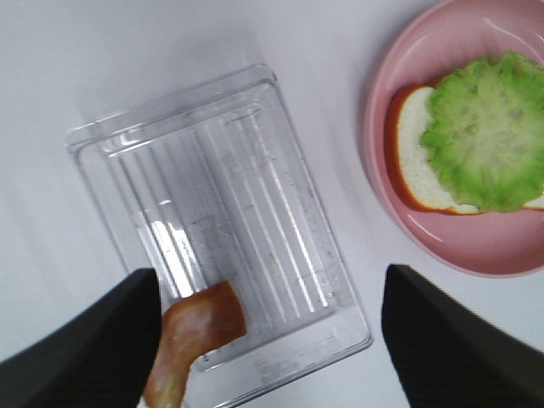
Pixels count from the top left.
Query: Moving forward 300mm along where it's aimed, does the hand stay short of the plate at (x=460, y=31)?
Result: no
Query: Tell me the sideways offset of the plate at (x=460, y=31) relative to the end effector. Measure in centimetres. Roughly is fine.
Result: right by 15cm
